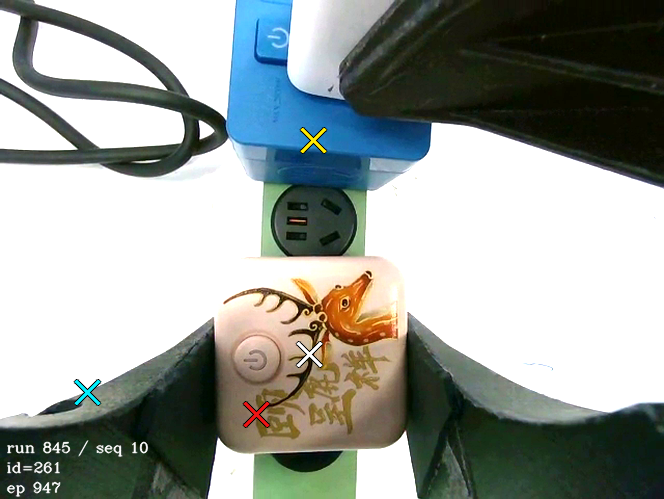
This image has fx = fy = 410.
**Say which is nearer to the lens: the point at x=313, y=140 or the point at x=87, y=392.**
The point at x=87, y=392

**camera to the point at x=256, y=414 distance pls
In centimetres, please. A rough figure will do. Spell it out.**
Eleven centimetres

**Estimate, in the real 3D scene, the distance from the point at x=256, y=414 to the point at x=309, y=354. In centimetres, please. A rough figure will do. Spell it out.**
Two centimetres

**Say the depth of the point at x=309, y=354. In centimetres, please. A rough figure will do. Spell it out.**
Twelve centimetres

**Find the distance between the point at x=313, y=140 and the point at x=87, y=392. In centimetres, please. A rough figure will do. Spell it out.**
Eight centimetres

